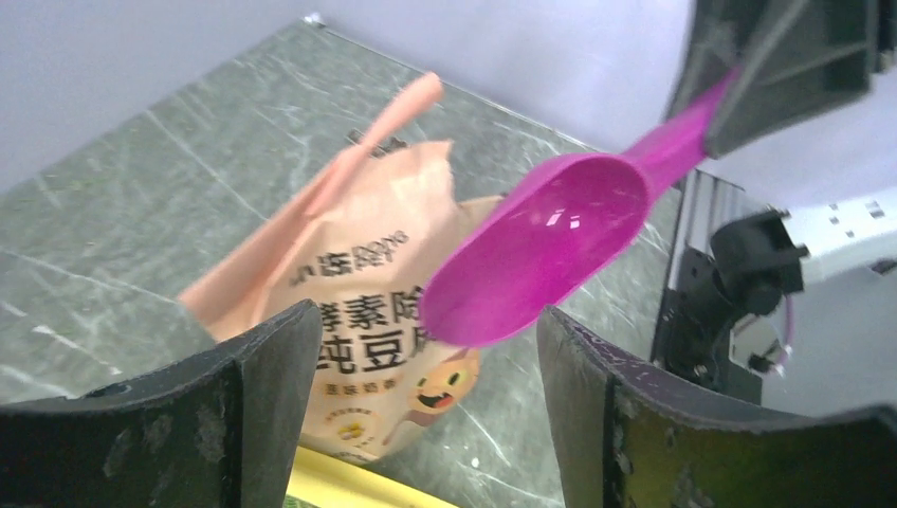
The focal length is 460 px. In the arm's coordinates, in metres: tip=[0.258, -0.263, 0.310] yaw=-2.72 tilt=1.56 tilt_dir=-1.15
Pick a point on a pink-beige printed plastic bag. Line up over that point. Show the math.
Pink-beige printed plastic bag: at (357, 242)
Spot straight below the gripper: (380, 495)
Error right in the image: about -0.032 m
Error up in the image: about 0.069 m
Image right, in the arm's axes = (cos(yaw), sin(yaw)) = (cos(-2.72), sin(-2.72)) = (-0.912, -0.409)
Image up, in the arm's axes = (-sin(yaw), cos(yaw)) = (0.409, -0.912)
Move = error right * image right + error up * image up = -0.032 * (-0.912, -0.409) + 0.069 * (0.409, -0.912) = (0.057, -0.050) m
Target = tip + move = (0.258, -0.263) + (0.057, -0.050) = (0.315, -0.313) m
Distance to move = sqrt(0.057^2 + (-0.050)^2) = 0.076 m
Lined up already (within 0.02 m)? 0.076 >= 0.02, so no
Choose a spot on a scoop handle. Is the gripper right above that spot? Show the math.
Scoop handle: at (667, 152)
Spot straight below the gripper: (380, 495)
Error right in the image: about 0.104 m
Error up in the image: about 0.087 m
Image right, in the arm's axes = (cos(yaw), sin(yaw)) = (cos(-2.72), sin(-2.72)) = (-0.912, -0.409)
Image up, in the arm's axes = (-sin(yaw), cos(yaw)) = (0.409, -0.912)
Move = error right * image right + error up * image up = 0.104 * (-0.912, -0.409) + 0.087 * (0.409, -0.912) = (-0.059, -0.122) m
Target = tip + move = (0.258, -0.263) + (-0.059, -0.122) = (0.199, -0.385) m
Distance to move = sqrt((-0.059)^2 + (-0.122)^2) = 0.136 m
Lined up (within 0.02 m)? 0.136 >= 0.02, so no
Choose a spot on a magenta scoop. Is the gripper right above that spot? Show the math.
Magenta scoop: at (568, 219)
Spot straight below the gripper: (380, 495)
Error right in the image: about 0.066 m
Error up in the image: about 0.070 m
Image right, in the arm's axes = (cos(yaw), sin(yaw)) = (cos(-2.72), sin(-2.72)) = (-0.912, -0.409)
Image up, in the arm's axes = (-sin(yaw), cos(yaw)) = (0.409, -0.912)
Move = error right * image right + error up * image up = 0.066 * (-0.912, -0.409) + 0.070 * (0.409, -0.912) = (-0.032, -0.091) m
Target = tip + move = (0.258, -0.263) + (-0.032, -0.091) = (0.226, -0.354) m
Distance to move = sqrt((-0.032)^2 + (-0.091)^2) = 0.096 m
Lined up (within 0.02 m)? 0.096 >= 0.02, so no
